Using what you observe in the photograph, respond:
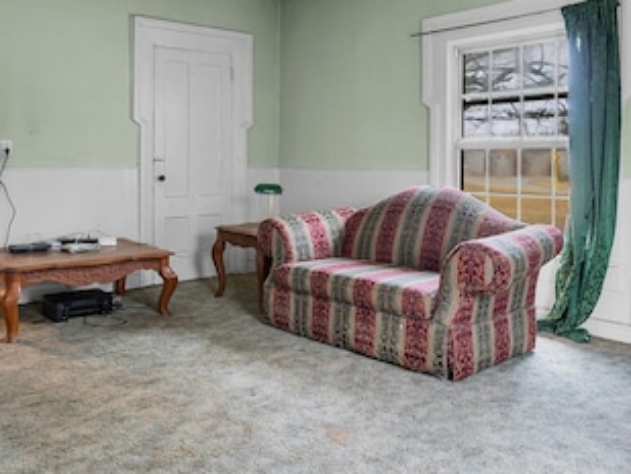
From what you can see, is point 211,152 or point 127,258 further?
point 211,152

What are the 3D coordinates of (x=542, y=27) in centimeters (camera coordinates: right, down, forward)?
(143, -134, 423)

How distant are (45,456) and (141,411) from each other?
1.64 feet

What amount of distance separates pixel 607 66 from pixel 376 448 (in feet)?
8.65

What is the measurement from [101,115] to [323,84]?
1915 millimetres

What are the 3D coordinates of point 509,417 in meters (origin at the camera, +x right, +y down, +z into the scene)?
(0.78, 0.73, 2.84)

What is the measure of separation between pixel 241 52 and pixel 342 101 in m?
1.05

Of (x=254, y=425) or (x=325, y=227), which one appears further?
(x=325, y=227)

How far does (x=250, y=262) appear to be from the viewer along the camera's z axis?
6.14 metres

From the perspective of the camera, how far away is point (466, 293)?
3.22m

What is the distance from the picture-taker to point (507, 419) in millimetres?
2818

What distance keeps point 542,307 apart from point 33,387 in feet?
10.2

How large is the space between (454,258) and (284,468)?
1366mm

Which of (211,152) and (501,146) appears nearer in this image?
(501,146)

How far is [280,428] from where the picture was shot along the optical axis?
267cm

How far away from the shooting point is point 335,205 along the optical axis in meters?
5.68

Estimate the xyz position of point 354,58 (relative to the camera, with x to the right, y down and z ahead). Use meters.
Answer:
(0.31, -1.48, 5.37)

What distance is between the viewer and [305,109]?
19.2 feet

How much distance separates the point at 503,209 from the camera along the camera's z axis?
15.3ft

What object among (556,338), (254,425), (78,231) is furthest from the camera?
(78,231)

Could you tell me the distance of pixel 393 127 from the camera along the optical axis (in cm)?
514

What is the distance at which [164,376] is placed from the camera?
3.23 metres

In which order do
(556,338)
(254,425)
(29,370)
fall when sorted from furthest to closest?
(556,338)
(29,370)
(254,425)
